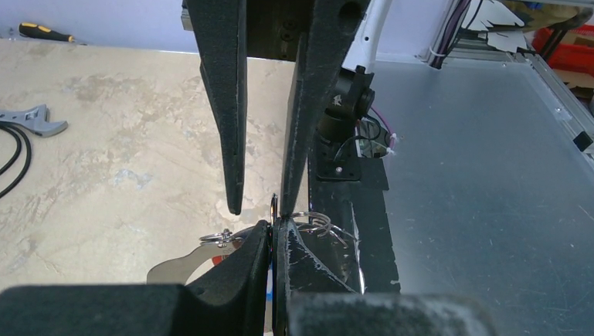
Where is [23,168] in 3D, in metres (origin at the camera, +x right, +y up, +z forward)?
(-0.404, -0.001, 0.481)

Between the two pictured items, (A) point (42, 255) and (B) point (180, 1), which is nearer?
(A) point (42, 255)

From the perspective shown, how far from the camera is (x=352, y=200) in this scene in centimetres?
49.2

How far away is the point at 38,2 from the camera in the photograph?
0.697 m

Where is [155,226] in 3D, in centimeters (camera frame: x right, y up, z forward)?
(-19.0, -7.9, 44.3)

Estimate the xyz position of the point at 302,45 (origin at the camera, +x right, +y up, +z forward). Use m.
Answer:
(0.002, 0.041, 0.112)

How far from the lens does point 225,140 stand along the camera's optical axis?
0.392 feet

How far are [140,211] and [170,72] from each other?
331 mm

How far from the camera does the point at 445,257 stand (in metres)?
0.444

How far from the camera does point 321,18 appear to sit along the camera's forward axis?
10.7 centimetres

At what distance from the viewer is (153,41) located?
758 mm

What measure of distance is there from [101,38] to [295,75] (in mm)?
823

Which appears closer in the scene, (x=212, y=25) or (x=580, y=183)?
(x=212, y=25)

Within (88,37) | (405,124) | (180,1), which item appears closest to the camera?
(405,124)

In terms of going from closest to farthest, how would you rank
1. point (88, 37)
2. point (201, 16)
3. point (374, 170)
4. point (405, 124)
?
point (201, 16), point (374, 170), point (405, 124), point (88, 37)

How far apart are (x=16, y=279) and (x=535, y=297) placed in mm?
638

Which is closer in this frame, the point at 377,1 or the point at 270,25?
the point at 270,25

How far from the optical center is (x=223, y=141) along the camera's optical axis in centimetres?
12.0

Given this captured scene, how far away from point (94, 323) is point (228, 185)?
9.7 cm

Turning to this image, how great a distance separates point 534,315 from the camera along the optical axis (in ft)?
1.327

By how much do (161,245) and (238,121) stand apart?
1.199ft

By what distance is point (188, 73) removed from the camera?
670mm

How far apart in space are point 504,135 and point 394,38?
311 millimetres
